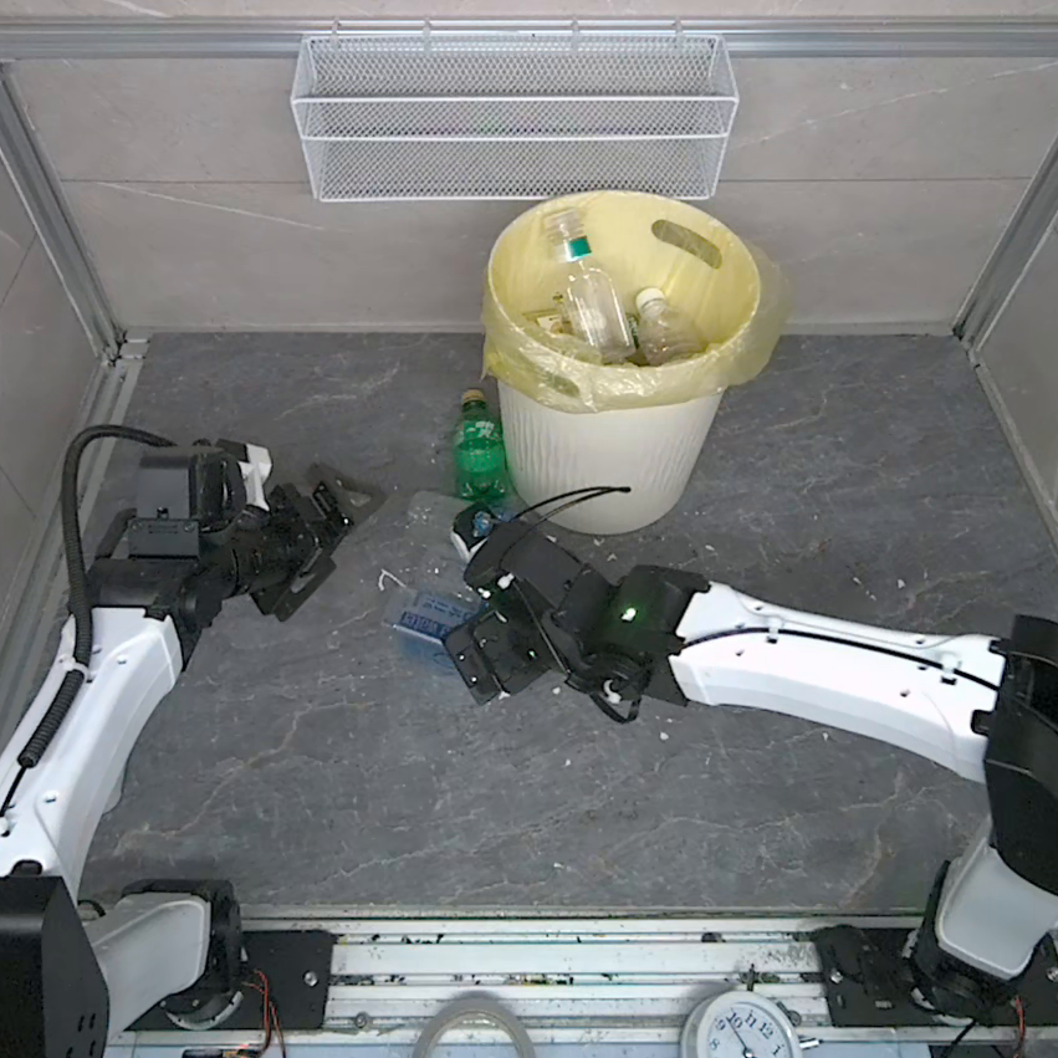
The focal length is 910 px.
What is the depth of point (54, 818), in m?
0.442
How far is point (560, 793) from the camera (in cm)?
85.1
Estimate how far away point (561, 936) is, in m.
0.782
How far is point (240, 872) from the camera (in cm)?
80.8
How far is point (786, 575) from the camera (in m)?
1.003
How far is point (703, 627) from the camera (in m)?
0.563
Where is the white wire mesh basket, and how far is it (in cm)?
(351, 123), 90.8 cm
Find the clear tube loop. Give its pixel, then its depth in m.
(432, 1026), 0.697 m
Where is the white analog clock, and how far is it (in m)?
(744, 1047), 0.687 m
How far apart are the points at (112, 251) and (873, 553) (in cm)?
100.1
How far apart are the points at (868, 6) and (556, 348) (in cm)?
50.7
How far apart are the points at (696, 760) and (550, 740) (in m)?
0.142
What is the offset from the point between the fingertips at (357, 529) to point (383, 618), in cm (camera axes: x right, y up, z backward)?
1.3, -10.2, -8.6
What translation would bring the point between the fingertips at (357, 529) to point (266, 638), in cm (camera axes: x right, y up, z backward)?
-11.4, -13.0, -12.1
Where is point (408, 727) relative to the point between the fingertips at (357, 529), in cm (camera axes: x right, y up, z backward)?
4.0, -20.4, -6.3
